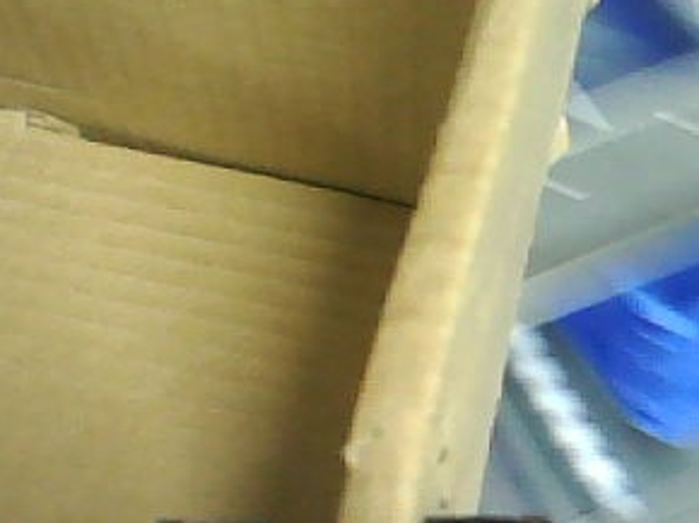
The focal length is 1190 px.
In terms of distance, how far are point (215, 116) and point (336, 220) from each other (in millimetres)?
43

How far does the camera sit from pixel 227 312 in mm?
315

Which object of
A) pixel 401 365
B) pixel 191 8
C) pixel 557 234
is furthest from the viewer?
pixel 557 234

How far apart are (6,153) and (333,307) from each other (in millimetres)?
104

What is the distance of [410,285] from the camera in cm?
11.1

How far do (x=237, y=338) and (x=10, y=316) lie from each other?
6.1 cm

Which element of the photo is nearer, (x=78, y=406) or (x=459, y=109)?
(x=459, y=109)

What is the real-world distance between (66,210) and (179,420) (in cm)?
7.2

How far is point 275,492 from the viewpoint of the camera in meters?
0.292

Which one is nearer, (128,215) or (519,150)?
(519,150)

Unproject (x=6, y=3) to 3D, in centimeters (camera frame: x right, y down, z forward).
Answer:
(-8.8, -6.6, 30.8)

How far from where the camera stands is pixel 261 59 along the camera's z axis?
29.9 centimetres

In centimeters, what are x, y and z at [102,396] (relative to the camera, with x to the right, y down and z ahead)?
(-6.3, 3.5, 30.4)

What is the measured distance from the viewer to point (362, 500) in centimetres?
9.7

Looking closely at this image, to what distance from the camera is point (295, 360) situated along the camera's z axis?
31.0 cm

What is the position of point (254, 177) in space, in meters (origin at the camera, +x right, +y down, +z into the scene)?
(-0.027, -0.024, 0.334)

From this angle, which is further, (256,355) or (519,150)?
(256,355)

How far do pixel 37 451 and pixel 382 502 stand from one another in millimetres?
220

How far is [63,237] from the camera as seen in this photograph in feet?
1.071

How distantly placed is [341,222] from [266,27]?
0.063m

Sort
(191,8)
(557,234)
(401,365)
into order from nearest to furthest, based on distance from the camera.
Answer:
(401,365) → (191,8) → (557,234)

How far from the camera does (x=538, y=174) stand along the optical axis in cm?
16.1

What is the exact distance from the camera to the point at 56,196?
0.331 metres
